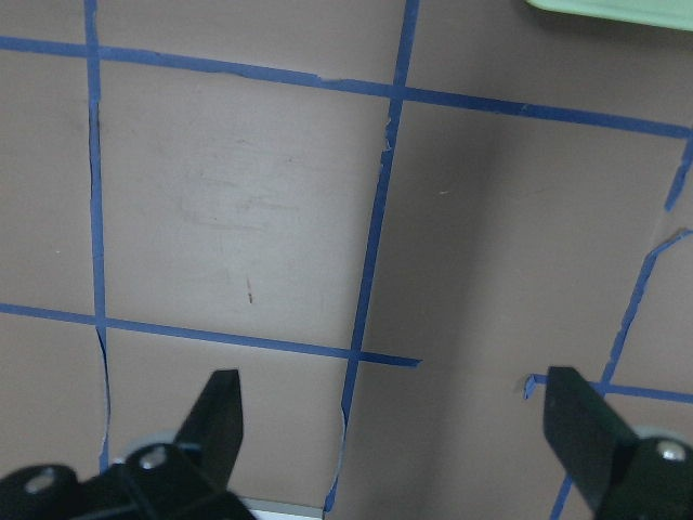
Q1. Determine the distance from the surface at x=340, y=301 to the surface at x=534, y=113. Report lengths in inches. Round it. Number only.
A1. 9

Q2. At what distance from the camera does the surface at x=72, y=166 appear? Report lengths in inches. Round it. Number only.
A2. 17

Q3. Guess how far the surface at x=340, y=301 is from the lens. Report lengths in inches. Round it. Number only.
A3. 18

